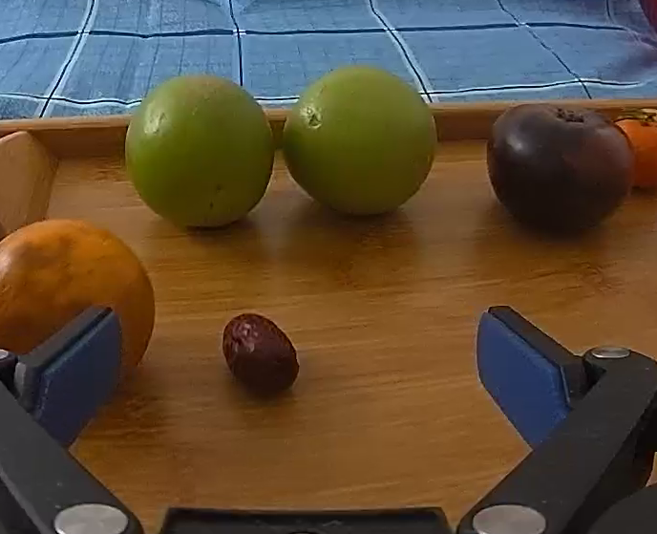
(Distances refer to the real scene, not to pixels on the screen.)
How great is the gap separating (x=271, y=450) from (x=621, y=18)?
502 mm

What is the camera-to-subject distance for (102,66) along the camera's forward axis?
40.5cm

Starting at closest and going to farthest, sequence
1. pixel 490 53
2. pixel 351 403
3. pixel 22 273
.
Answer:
pixel 22 273 → pixel 351 403 → pixel 490 53

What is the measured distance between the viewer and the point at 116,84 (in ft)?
1.269

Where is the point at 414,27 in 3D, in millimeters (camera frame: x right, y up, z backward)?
(64, 174, -500)

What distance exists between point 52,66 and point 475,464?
1.144 ft

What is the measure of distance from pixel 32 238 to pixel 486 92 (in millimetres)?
303

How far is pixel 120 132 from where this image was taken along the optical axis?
31.4cm

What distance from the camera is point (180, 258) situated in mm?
266

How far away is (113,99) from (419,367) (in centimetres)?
24.2

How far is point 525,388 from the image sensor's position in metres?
0.117

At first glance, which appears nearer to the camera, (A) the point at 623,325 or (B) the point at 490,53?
(A) the point at 623,325

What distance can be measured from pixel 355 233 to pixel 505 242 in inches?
2.39

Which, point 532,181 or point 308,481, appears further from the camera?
point 532,181

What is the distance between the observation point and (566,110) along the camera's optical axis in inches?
11.03

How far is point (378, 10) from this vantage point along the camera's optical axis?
1.708 feet

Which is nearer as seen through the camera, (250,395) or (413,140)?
(250,395)

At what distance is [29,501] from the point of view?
0.066 m

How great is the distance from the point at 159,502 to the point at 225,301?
8.5 cm

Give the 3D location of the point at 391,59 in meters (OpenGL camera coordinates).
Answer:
(0.041, 0.133, -0.446)

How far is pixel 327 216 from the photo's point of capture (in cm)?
29.1

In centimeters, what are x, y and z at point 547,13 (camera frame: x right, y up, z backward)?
(18.1, 20.1, -53.6)

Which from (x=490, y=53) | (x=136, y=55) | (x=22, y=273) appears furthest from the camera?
(x=490, y=53)
